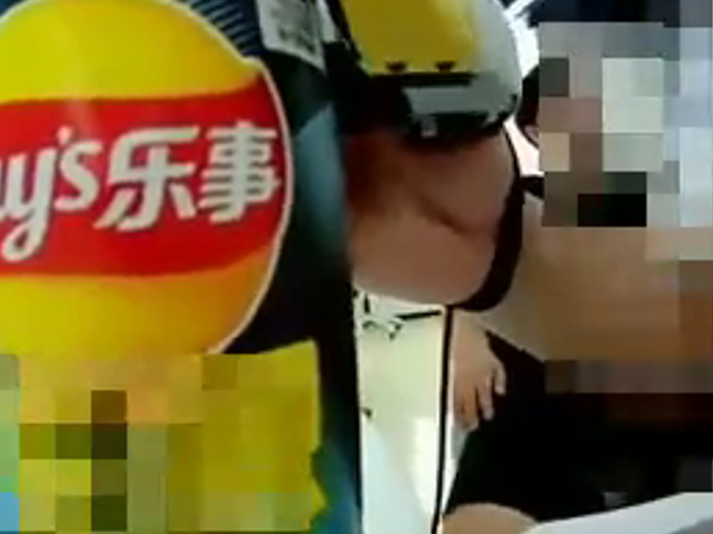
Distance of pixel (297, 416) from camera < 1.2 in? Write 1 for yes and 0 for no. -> 0
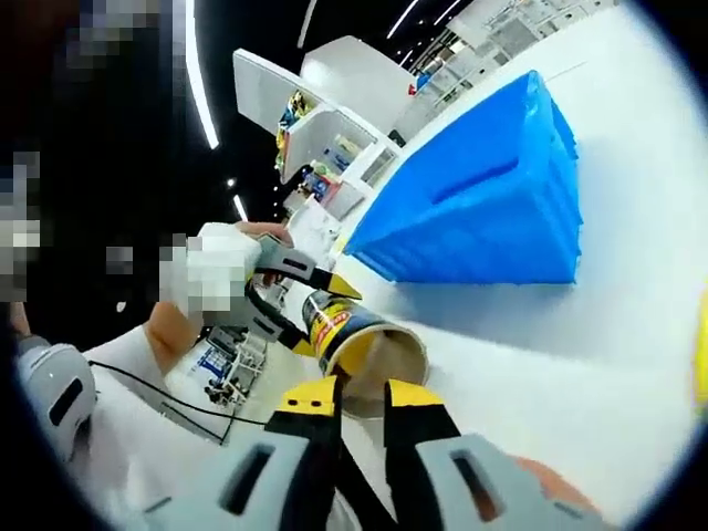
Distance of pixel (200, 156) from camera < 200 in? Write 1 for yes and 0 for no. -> 1
